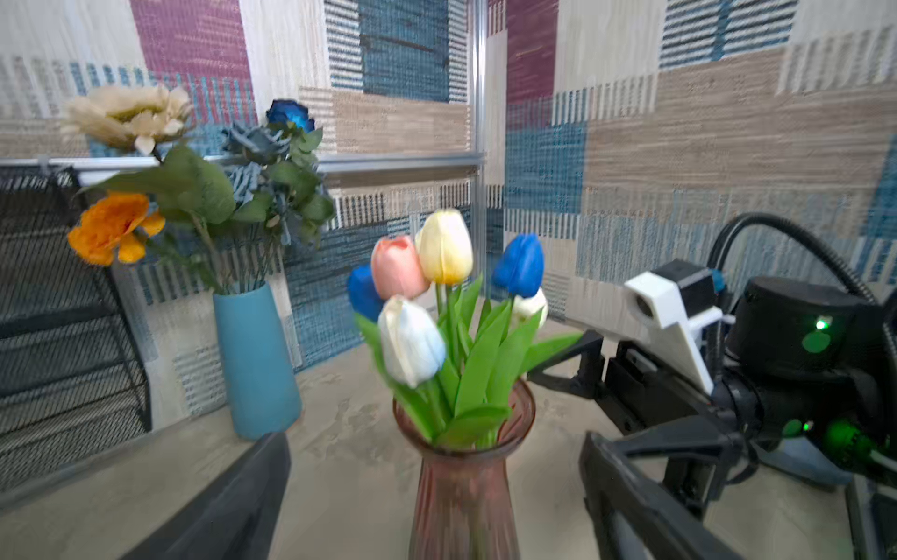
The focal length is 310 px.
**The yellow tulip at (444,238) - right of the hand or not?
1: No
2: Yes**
2

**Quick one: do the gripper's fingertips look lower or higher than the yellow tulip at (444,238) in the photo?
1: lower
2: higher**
1

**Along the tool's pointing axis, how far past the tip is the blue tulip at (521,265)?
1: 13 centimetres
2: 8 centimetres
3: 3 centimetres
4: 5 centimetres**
1

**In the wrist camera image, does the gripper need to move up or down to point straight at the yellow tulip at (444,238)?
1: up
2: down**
1

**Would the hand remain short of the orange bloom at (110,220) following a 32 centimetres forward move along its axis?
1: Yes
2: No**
2

